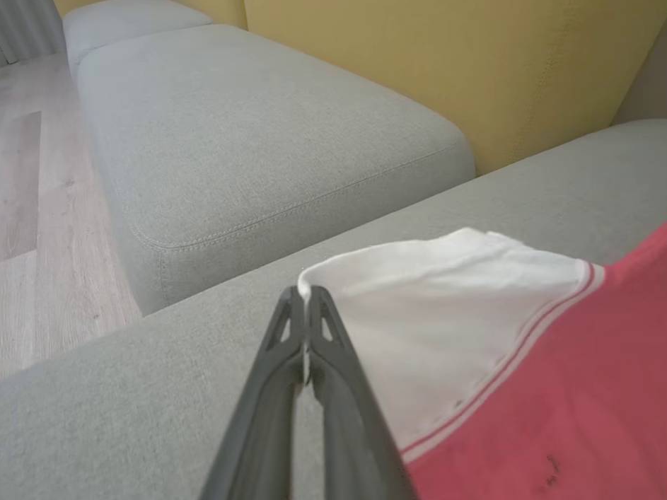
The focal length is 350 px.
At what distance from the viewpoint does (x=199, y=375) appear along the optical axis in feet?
0.754

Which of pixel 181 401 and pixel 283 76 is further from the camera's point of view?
pixel 283 76

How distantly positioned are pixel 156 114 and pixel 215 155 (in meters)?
0.210

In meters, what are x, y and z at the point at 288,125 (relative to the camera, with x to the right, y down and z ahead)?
(-0.070, -0.192, 0.538)

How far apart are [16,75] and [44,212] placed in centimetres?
192.3

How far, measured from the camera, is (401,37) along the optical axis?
69.5 cm

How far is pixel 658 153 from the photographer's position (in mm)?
458

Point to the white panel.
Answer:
(438,309)

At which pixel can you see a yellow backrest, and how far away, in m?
[452, 61], 0.624 m

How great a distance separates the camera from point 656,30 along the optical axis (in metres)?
0.591

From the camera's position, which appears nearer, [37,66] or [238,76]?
[238,76]

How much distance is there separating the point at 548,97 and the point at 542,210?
0.297 m

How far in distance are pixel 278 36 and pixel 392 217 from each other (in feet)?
3.186

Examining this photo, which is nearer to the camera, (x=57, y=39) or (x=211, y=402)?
(x=211, y=402)

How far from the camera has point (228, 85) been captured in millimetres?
660

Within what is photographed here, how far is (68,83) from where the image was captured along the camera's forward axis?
6.265ft

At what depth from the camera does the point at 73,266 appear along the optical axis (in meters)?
0.826

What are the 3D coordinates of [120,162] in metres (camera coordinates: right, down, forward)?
(-0.333, -0.138, 0.517)

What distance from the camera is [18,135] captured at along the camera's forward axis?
1.410 meters
